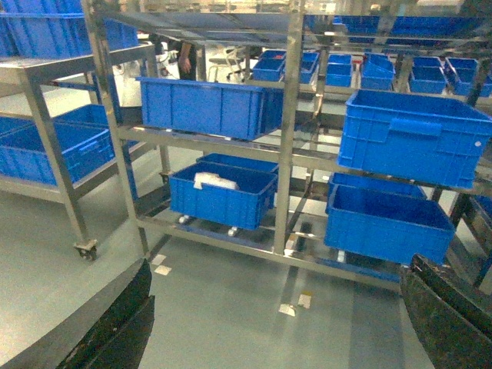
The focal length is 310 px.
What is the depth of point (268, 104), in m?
1.07
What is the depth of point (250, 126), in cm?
101.3
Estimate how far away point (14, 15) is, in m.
1.26
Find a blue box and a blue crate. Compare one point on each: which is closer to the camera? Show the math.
Blue box: at (241, 111), depth ≈ 100.4 cm
Blue crate: at (241, 207), depth ≈ 125.6 cm
Compare the depths: 100.4 < 125.6
Closer to the camera: blue box
